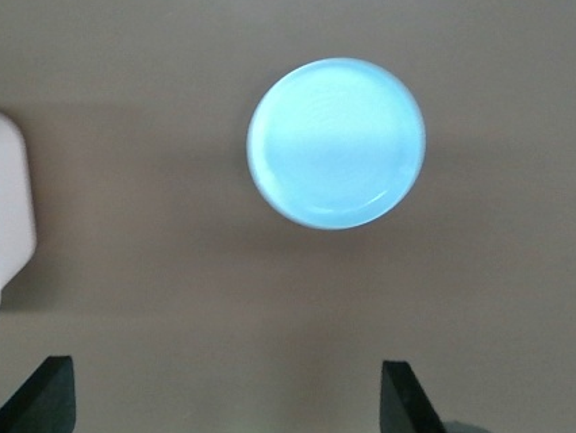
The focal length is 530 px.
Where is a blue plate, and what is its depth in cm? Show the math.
Position in the image: (336, 142)
Endpoints: (246, 144), (425, 144)
Apparent size = 425 - 246 = 179 px
True size ≈ 18.9 cm
Depth = focal length × true size / apparent size = 530 × 18.9 / 179 = 56.0 cm
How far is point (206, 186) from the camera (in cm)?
59.7
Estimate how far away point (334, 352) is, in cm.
63.5
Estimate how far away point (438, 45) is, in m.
0.543
